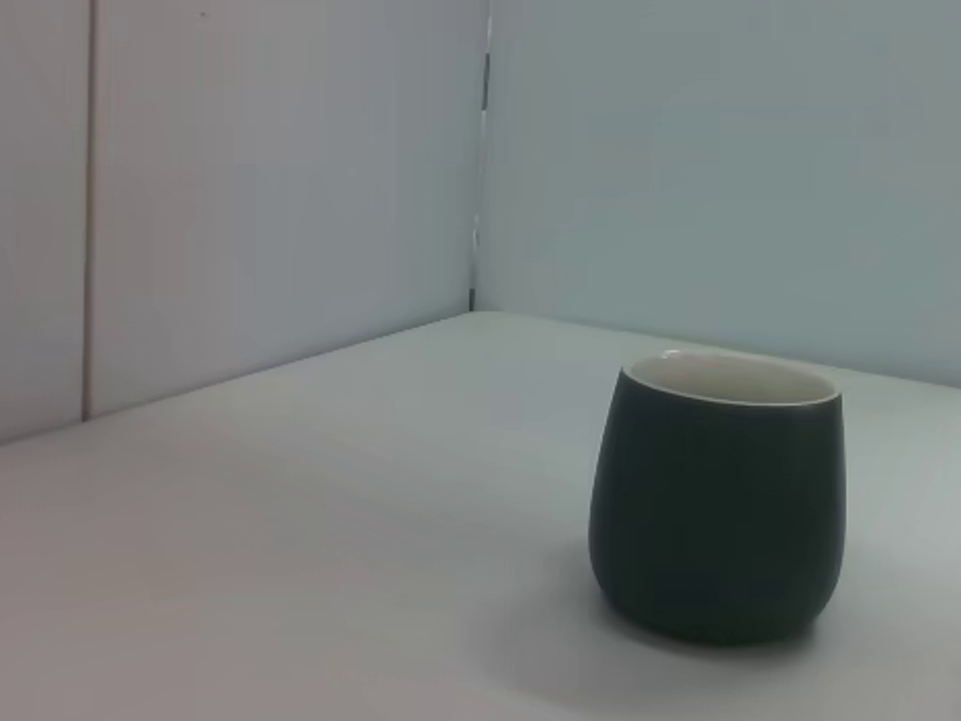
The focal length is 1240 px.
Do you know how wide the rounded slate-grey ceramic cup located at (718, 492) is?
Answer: 88 mm
